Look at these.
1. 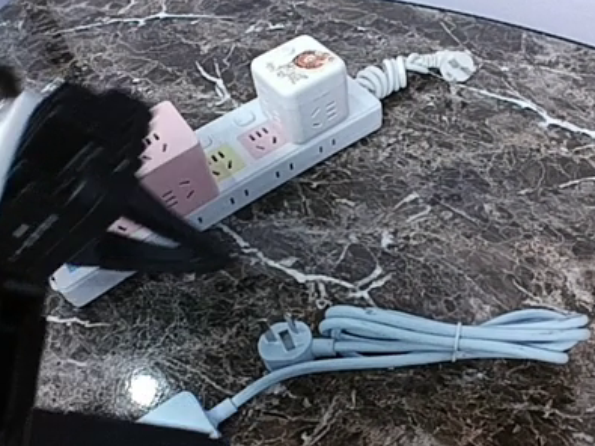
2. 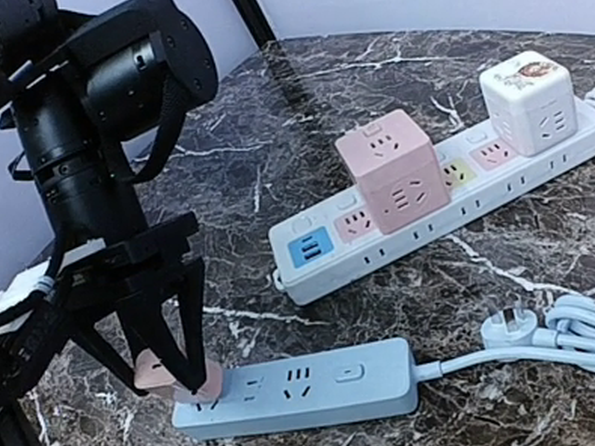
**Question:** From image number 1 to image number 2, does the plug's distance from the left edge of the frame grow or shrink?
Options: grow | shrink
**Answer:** grow

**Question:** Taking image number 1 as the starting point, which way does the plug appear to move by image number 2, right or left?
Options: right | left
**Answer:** right

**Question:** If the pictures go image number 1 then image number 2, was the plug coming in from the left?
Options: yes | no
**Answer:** yes

